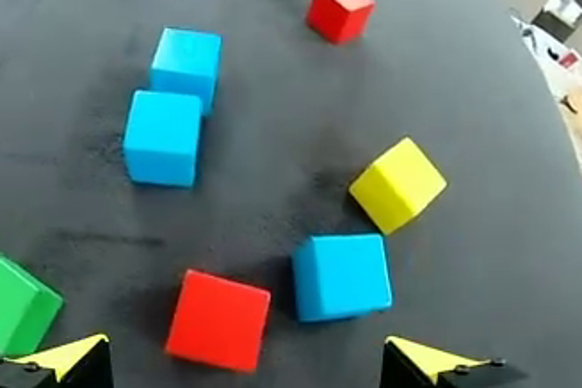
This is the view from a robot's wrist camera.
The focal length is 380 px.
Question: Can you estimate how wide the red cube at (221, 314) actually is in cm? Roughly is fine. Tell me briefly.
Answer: Close to 3 centimetres.

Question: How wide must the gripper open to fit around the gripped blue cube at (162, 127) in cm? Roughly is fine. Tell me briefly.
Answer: Close to 3 centimetres.

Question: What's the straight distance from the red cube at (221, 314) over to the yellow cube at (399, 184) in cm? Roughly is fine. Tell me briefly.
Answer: Straight line: 10 centimetres.

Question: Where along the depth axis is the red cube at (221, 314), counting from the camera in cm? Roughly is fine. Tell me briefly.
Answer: About 13 centimetres.

